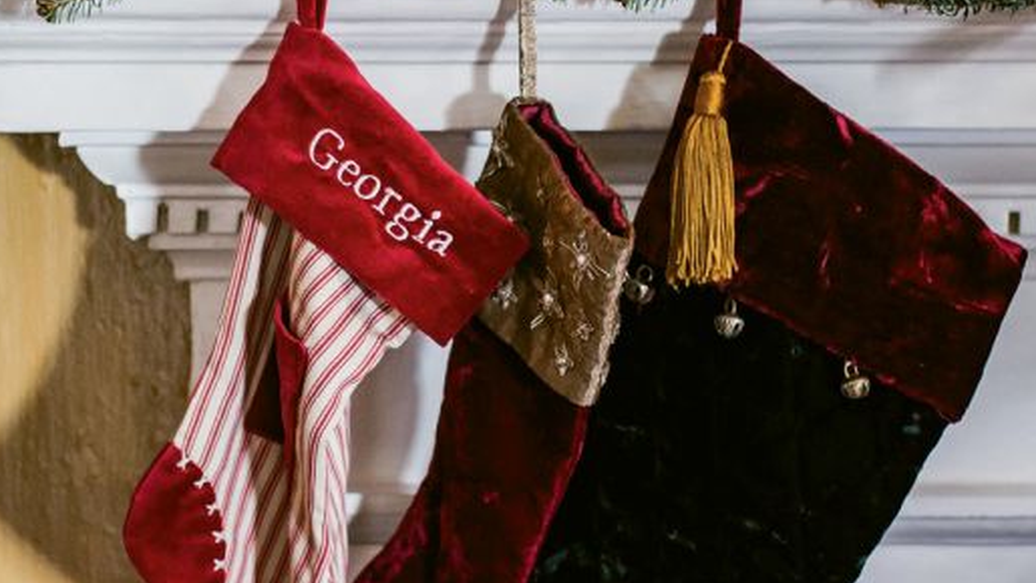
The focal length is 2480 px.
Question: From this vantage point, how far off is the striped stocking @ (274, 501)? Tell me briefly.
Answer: About 1.42 meters.

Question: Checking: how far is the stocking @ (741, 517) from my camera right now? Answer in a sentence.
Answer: Its depth is about 1.38 meters.

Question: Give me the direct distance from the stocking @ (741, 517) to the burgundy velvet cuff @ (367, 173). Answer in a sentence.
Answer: It's about 0.28 meters.

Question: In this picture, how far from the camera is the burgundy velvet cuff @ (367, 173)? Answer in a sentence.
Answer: The burgundy velvet cuff @ (367, 173) sits about 1.38 meters away.

